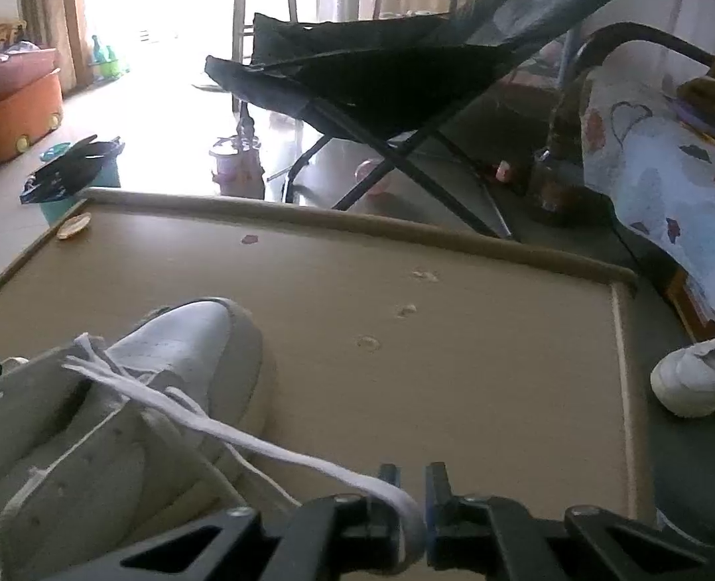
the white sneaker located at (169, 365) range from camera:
19.8 centimeters
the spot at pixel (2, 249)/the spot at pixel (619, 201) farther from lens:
The spot at pixel (2, 249)
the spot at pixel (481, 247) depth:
34.5 centimeters
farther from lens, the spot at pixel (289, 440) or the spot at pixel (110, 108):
The spot at pixel (110, 108)
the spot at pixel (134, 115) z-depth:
205.1 centimeters
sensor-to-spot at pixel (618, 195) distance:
91.8 centimeters
